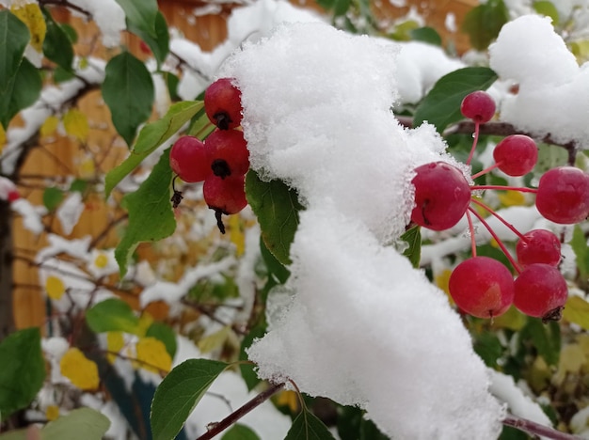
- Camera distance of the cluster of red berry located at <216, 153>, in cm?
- 18.1 centimetres
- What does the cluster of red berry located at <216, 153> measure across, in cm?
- 1.8 centimetres
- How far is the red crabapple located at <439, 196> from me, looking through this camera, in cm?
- 15.4 centimetres
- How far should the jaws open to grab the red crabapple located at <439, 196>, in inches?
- 0.5 inches
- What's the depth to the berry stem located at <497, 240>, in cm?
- 18.6 centimetres
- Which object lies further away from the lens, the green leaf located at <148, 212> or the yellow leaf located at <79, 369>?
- The yellow leaf
